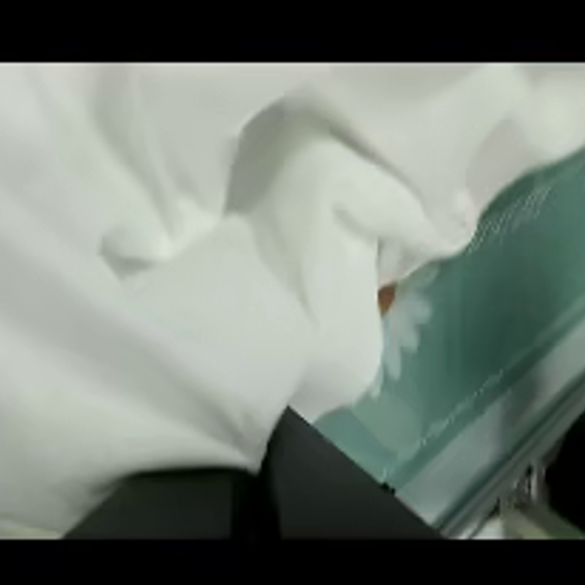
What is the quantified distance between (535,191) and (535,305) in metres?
0.082

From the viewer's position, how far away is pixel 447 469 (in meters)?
0.444

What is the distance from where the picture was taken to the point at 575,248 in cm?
51.1

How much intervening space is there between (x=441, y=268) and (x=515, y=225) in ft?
0.258

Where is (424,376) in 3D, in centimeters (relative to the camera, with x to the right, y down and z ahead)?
(7.7, 4.9, 40.0)

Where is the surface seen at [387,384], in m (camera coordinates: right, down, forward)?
(0.052, 0.050, 0.373)

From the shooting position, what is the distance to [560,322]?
521 millimetres

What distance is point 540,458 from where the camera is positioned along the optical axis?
518 millimetres

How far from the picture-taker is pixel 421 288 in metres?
0.374

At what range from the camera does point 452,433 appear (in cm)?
44.0

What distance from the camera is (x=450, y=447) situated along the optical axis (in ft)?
1.449

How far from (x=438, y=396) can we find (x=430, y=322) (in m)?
0.054

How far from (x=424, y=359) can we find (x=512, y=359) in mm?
112

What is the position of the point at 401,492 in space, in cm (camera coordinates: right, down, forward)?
(6.6, 12.1, 41.1)

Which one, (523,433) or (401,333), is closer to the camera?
(401,333)

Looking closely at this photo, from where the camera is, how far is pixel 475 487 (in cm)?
47.8

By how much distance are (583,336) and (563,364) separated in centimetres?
3.4

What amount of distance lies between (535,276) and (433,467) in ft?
0.488

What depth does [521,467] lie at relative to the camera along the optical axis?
0.505 metres
